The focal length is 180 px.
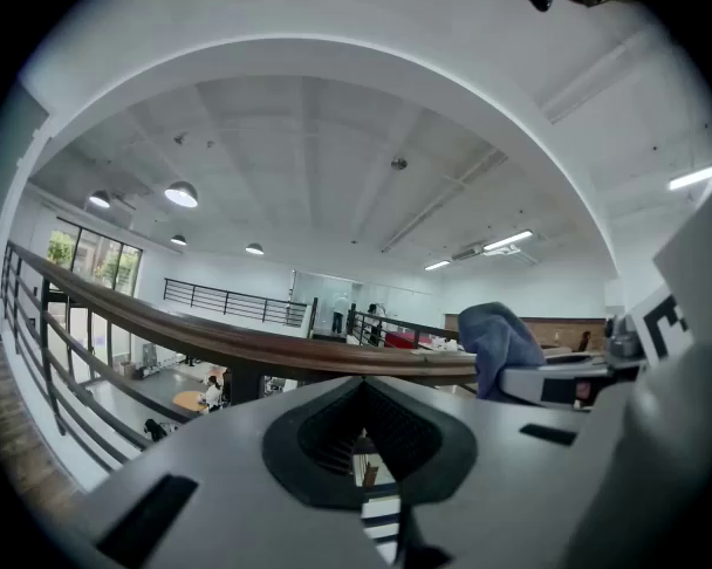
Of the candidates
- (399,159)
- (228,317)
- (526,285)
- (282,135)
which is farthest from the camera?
(228,317)

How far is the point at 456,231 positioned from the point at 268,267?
620.5 cm

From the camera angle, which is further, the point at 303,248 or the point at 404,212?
the point at 303,248

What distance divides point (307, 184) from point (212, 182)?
2.51 metres

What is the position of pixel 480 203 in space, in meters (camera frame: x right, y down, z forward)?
(2.449, -1.627, 2.865)

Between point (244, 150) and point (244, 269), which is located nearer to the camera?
point (244, 150)

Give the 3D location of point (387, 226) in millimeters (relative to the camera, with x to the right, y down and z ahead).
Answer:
(908, -1713, 5011)

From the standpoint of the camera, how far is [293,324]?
6.03m

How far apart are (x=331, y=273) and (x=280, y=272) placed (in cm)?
190.4

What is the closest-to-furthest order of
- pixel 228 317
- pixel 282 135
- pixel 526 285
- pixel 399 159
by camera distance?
pixel 399 159, pixel 282 135, pixel 526 285, pixel 228 317

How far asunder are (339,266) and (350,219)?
6.568 ft

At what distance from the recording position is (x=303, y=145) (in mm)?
2552

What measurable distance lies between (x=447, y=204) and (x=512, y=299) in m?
3.21

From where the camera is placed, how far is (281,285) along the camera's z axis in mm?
6224

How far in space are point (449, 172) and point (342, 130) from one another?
1.89 meters

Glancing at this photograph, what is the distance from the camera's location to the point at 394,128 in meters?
2.01

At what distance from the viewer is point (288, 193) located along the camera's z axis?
403.4 cm

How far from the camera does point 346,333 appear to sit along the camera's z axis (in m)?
6.71

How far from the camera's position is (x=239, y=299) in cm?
572.8

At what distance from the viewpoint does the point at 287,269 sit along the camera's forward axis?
6.25 meters

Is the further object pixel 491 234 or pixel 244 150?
pixel 491 234

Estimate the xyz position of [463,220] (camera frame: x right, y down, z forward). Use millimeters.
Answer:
(2500, -1513, 3622)

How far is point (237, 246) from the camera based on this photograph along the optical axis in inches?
226.52
